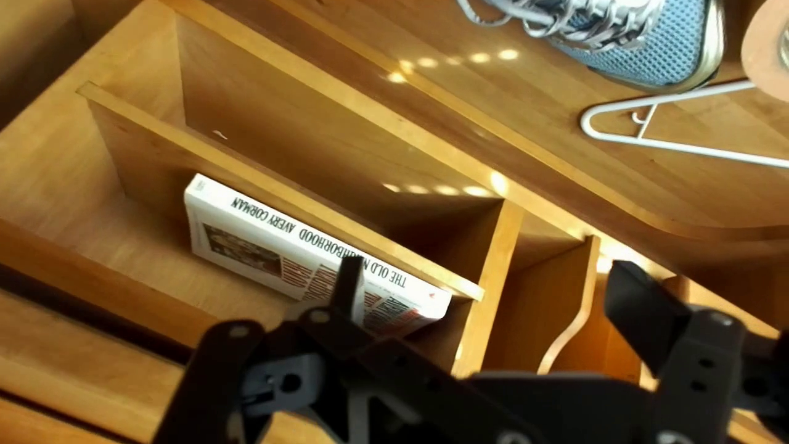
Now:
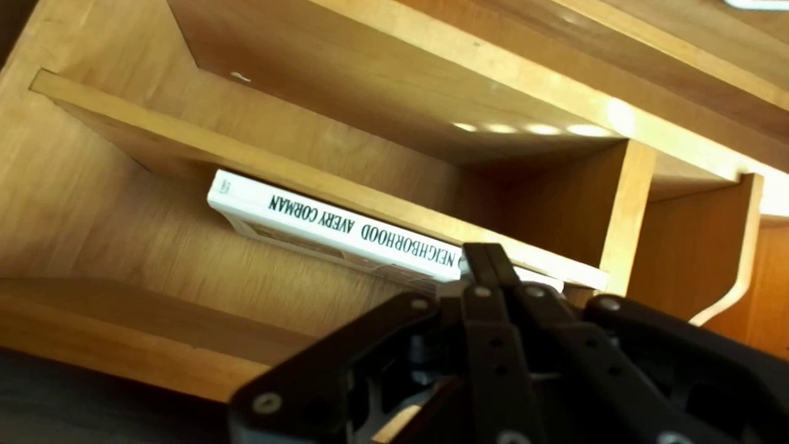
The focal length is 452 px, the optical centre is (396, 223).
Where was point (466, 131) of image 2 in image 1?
[392, 192]
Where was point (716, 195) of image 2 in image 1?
[570, 254]
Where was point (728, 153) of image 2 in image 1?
[576, 221]
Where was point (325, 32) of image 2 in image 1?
[294, 99]
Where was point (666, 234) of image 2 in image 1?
[541, 287]
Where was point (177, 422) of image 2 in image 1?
hidden
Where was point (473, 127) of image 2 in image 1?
[397, 188]
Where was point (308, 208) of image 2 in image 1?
[261, 210]
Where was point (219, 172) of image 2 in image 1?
[198, 176]
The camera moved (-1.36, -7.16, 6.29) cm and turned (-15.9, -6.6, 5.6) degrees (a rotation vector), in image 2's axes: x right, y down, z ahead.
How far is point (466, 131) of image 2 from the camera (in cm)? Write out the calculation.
Match in image 1: (392, 192)
Lens distortion: small
With the camera's turn undone = (392, 192) rotated by (15.9, 6.6, -5.6) degrees = (436, 58)
Shift in y = 58 - 131 = -73 px
Pixels from centre = 58 - 223 = -165 px
Depth = (focal length * move down - pixels from centre * move ahead) / shift = (452 * (-7.16) - (-165) * 6.29) / (-73) = (-3236.32 - (-1037.85)) / (-73) = -2198.47 / (-73) = 30.1 cm
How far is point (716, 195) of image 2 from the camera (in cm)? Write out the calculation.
Match in image 1: (570, 254)
Lens distortion: small
With the camera's turn undone = (570, 254) rotated by (15.9, 6.6, -5.6) degrees = (635, 104)
Shift in y = 104 - 195 = -91 px
Pixels from centre = 104 - 223 = -119 px
Depth = (focal length * move down - pixels from centre * move ahead) / shift = (452 * (-7.16) - (-119) * 6.29) / (-91) = (-3236.32 - (-748.51)) / (-91) = -2487.81 / (-91) = 27.3 cm
